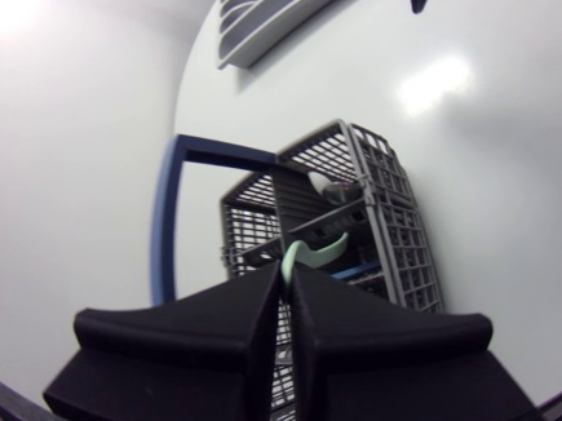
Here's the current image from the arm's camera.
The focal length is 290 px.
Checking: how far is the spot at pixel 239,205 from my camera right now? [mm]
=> Approx. 292 millimetres.
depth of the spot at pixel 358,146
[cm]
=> Approx. 18.7 centimetres.
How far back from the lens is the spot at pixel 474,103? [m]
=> Approx. 0.225 metres.
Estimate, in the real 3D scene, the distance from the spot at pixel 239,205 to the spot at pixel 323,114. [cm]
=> Approx. 16.7 centimetres.
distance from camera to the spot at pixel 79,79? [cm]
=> Approx. 54.8 centimetres.
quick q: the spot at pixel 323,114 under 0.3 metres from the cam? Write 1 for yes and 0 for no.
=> 0
